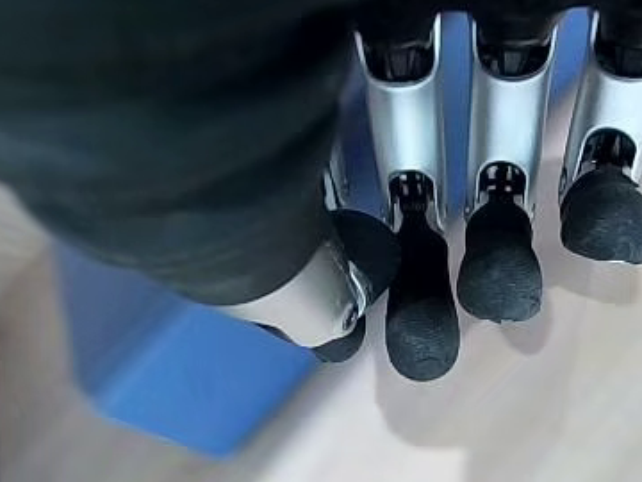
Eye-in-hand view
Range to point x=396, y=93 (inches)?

4.9 in from the camera.

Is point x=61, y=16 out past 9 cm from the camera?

No

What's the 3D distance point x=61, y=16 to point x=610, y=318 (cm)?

Around 15.4 cm.

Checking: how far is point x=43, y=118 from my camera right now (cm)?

It's roughly 4.8 cm from the lens.

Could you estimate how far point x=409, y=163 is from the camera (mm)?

That's 132 mm.

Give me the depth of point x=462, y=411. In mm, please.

Close to 162 mm.

